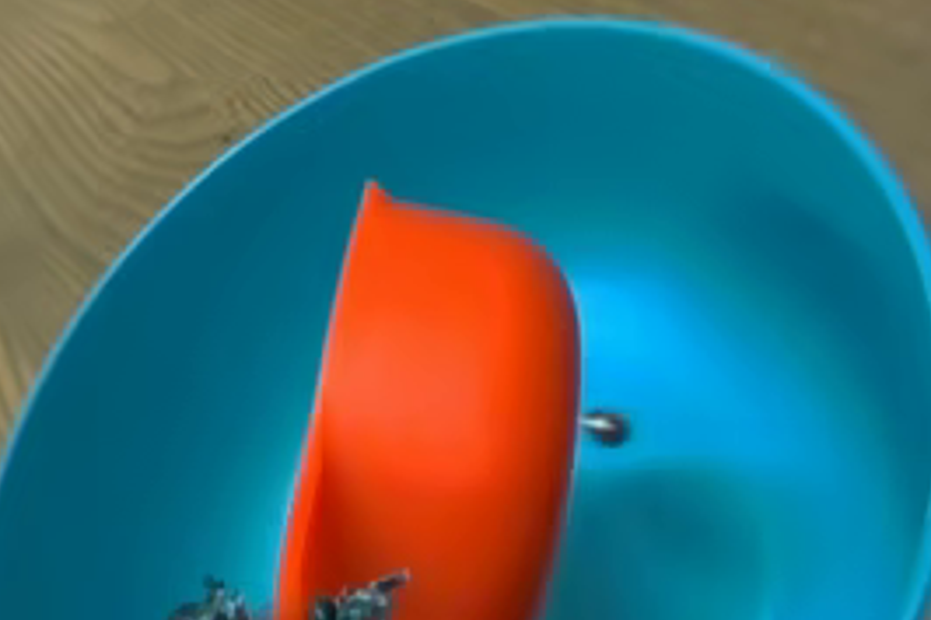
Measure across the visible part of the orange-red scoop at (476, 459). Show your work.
Physical size ≈ 3.0 cm
Edges: (309, 423), (569, 479)
Apparent size = √((569 - 309)² + (479 - 423)²) = 266 px
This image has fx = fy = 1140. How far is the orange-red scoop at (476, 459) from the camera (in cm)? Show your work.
Depth = focal length · physical size / apparent size = 1140 · 3.0 / 266 = 12.9 cm
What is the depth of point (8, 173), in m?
0.522
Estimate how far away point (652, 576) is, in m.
0.203
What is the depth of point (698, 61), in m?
0.189
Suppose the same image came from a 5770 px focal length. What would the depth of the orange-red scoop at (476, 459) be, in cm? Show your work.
Depth = focal length · physical size / apparent size = 5770 · 3.0 / 266 = 65.1 cm
